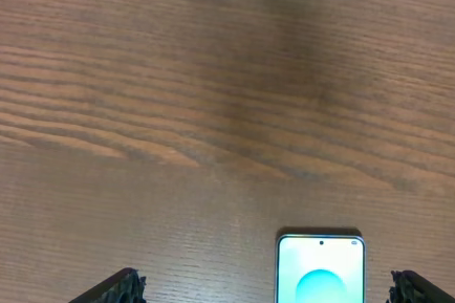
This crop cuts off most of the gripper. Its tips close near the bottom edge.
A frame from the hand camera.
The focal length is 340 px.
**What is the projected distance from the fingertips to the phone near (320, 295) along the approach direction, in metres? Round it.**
0.12 metres

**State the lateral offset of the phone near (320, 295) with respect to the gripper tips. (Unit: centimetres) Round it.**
Right: 4 centimetres

